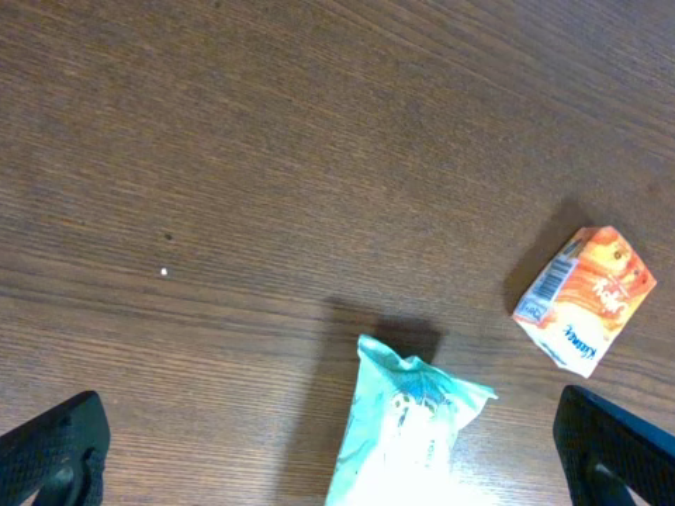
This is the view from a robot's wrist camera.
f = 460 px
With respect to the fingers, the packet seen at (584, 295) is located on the right.
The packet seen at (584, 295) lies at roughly 10.1 inches from the camera.
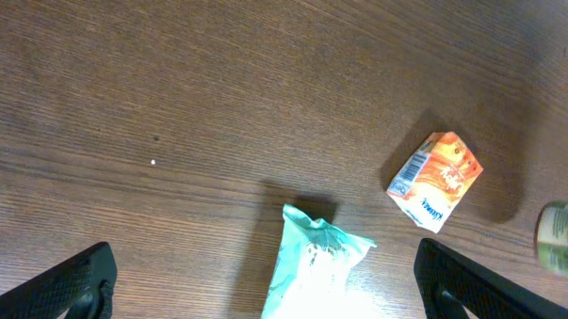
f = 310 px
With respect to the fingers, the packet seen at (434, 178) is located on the right.
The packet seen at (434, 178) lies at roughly 10.1 inches from the camera.
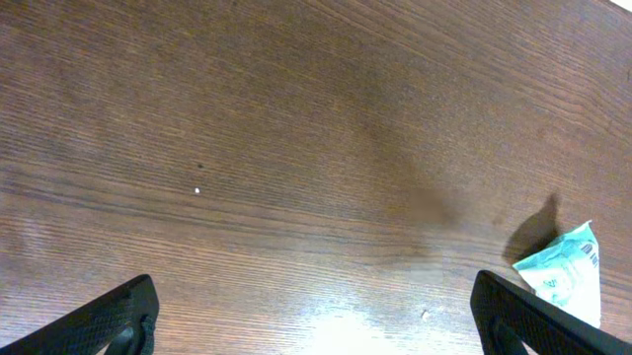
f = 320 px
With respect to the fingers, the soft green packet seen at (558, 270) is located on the right.
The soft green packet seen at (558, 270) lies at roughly 11.4 inches from the camera.
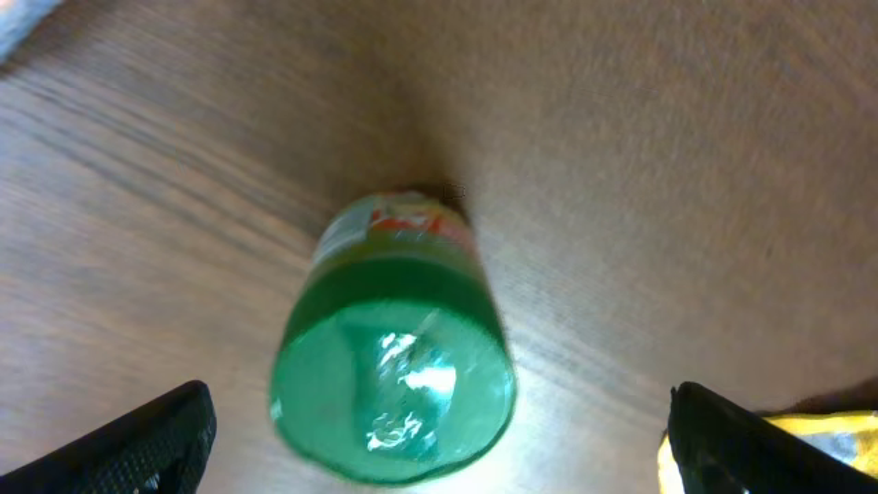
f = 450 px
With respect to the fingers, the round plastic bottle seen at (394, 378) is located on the left.
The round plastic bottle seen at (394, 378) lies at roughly 4.5 inches from the camera.
